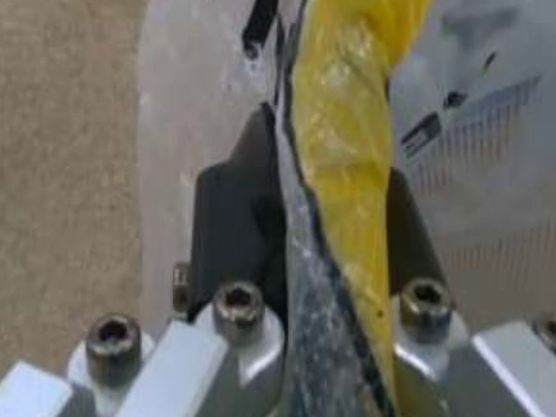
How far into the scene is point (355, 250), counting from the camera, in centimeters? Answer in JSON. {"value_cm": 10}
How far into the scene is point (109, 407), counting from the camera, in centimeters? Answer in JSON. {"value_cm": 9}
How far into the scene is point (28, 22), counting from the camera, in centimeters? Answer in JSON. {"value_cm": 44}
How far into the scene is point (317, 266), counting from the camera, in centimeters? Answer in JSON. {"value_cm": 9}
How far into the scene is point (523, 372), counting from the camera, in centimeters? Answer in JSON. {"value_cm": 8}
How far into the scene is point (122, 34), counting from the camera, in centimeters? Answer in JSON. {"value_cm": 46}
